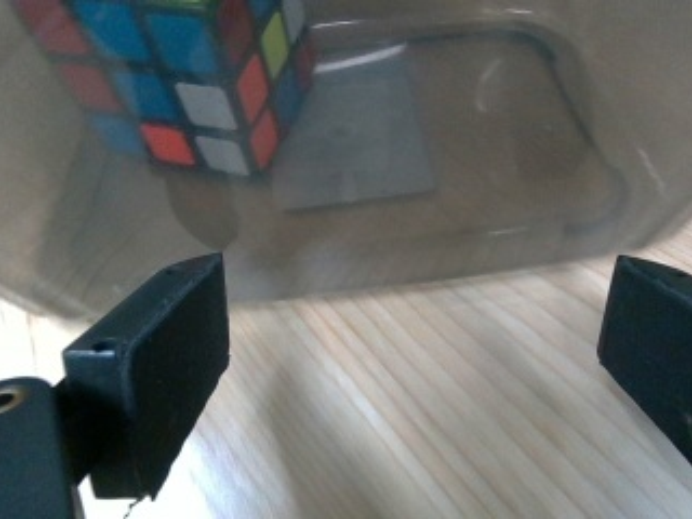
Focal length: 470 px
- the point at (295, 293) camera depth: 5.2 in.
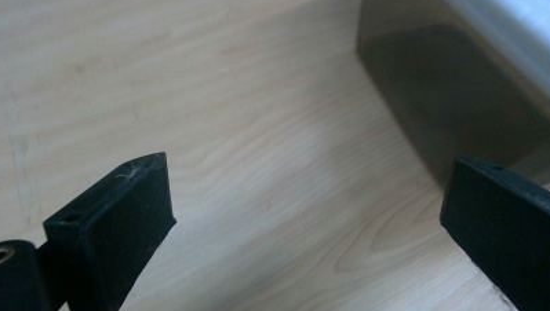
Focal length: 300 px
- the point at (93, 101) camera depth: 10.6 in.
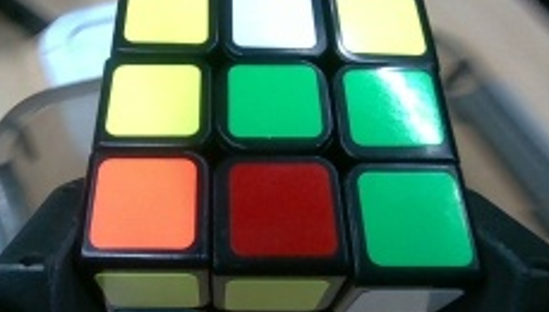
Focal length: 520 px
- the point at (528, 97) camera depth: 18.7 in.
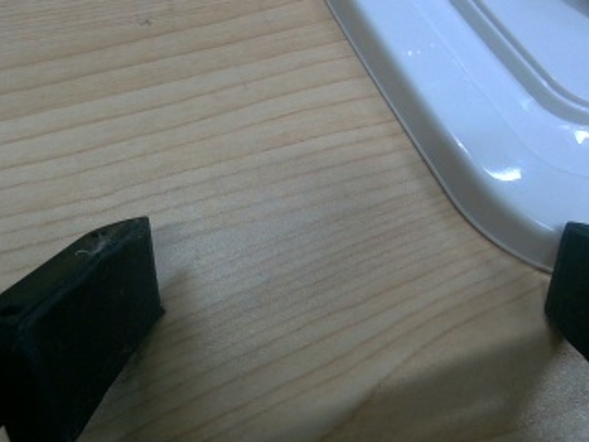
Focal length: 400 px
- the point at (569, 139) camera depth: 4.2 in.
